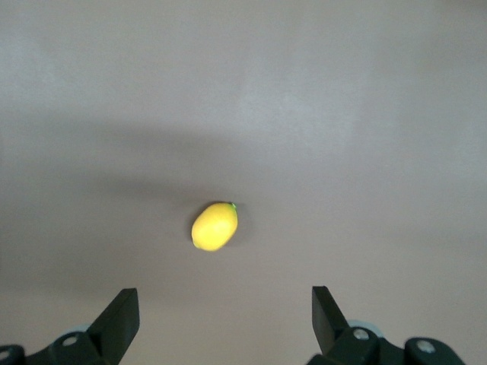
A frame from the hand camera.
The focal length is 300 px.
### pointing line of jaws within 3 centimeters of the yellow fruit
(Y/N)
N

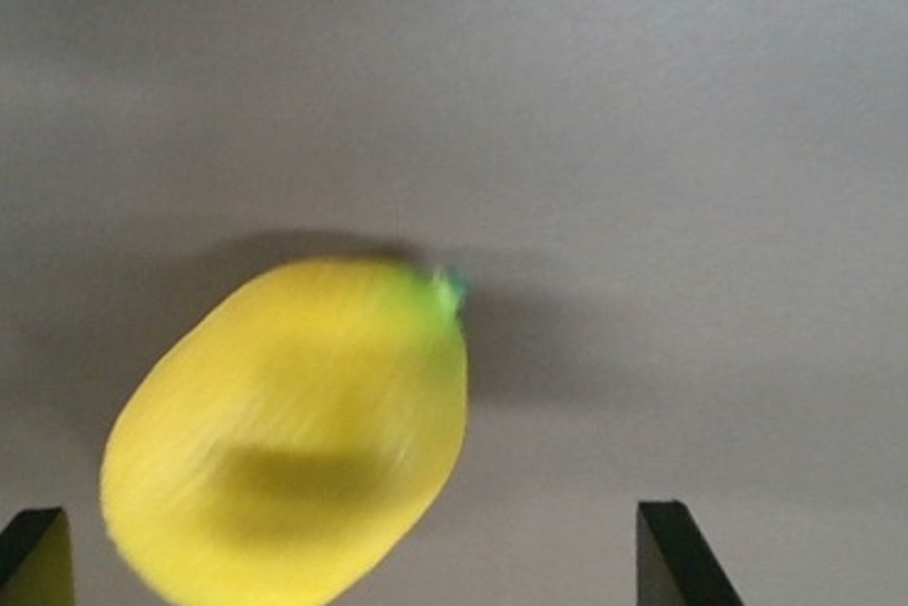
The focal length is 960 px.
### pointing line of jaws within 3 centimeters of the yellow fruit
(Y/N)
Y

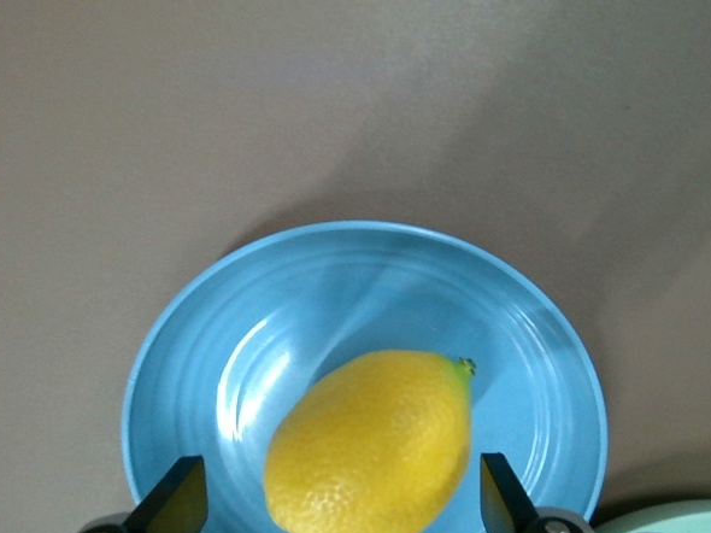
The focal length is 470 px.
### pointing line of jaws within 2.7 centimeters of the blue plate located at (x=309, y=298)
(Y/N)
N

